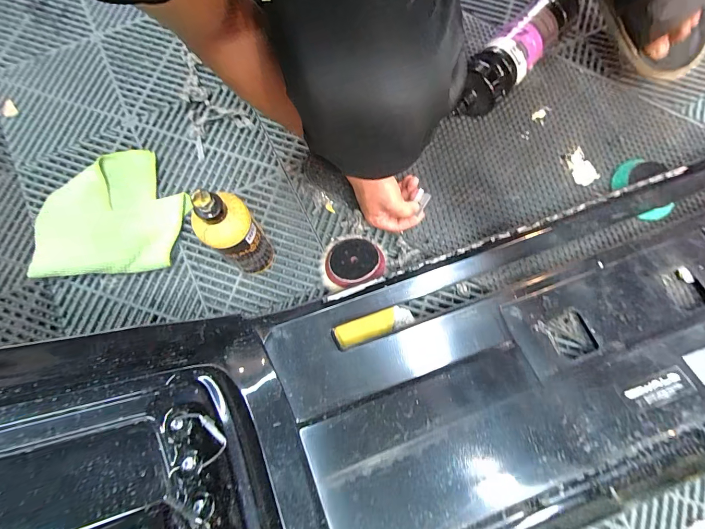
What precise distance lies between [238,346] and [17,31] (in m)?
0.713

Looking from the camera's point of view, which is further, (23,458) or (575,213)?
(575,213)

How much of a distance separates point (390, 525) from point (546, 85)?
701mm

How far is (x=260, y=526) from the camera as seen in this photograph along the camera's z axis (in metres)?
0.419

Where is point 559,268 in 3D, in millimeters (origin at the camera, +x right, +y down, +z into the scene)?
(316, 6, 540)

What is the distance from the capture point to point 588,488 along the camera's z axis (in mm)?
449

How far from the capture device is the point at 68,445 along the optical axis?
0.395 meters

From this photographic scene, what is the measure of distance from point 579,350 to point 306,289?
416 millimetres

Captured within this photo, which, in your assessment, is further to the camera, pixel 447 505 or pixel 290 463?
pixel 290 463

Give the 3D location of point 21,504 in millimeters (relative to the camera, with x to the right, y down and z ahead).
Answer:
(-336, 243, 359)

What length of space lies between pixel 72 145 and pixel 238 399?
50.0 centimetres

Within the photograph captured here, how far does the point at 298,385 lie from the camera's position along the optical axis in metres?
0.475

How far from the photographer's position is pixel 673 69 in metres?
0.543

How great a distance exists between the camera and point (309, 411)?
0.464 metres

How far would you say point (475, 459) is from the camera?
43.1 cm

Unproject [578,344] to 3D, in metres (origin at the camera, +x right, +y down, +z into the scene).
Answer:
(0.333, 0.117, 0.523)

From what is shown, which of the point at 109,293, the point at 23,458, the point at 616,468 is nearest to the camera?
the point at 23,458

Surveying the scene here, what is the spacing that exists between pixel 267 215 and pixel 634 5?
2.114 ft

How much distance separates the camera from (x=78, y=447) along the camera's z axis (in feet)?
1.301

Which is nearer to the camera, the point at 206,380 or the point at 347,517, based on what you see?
the point at 347,517

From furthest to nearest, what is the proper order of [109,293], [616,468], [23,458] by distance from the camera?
[109,293], [616,468], [23,458]

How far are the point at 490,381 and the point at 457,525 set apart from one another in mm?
171

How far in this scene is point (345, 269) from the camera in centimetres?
51.7
